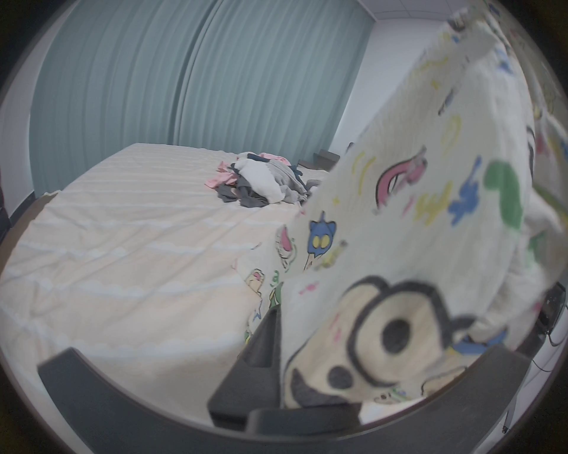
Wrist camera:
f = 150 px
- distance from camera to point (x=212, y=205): 363 millimeters.
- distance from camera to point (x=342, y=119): 1626 millimeters.
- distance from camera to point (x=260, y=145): 1420 millimeters.
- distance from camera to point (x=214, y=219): 313 millimeters.
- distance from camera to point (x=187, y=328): 125 millimeters.
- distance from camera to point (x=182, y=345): 109 millimeters.
